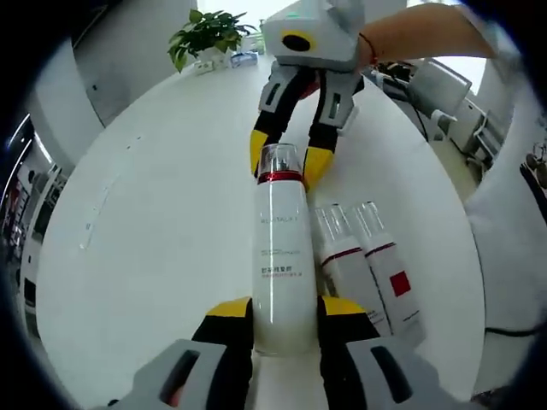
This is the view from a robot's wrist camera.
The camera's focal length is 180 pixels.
> quick q: the white table located at <154, 222> farther from cam than the spot at pixel <343, 275>?
[a] Yes
[b] No
a
> Work out how far the tall white bottle located at <280, 265> is from the white table located at <154, 222>.
[a] 16.3 centimeters
[b] 32.0 centimeters
[c] 8.3 centimeters
a
> what is distance of the tall white bottle located at <280, 265> to the camera
[a] 6.6 centimeters
[b] 10.2 centimeters
b
> What is the depth value of the spot at pixel <167, 260>?
[a] 14.7 centimeters
[b] 23.3 centimeters
a
> Is the gap between the camera and the spot at pixel <338, 129> smaller than 6 centimeters?
[a] No
[b] Yes
a
